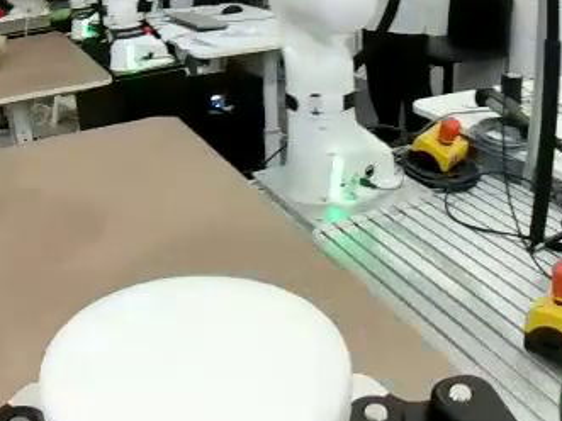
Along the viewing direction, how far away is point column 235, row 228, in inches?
Approximately 27 in
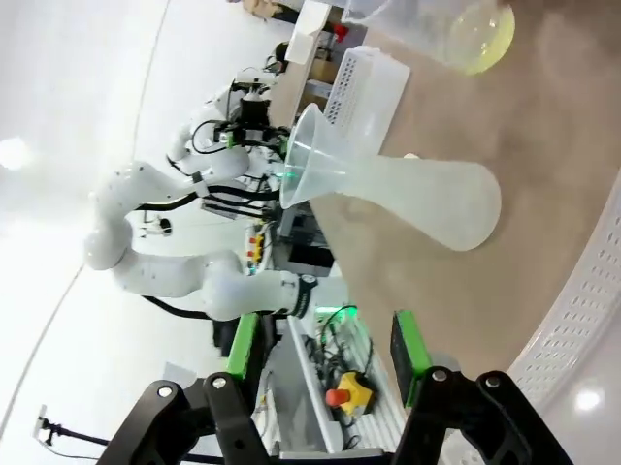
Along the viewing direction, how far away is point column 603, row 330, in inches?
Approximately 8 in
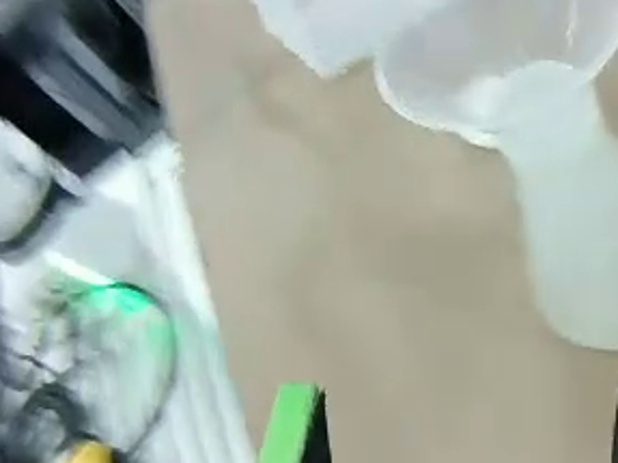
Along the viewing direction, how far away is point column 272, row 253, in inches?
Approximately 23 in
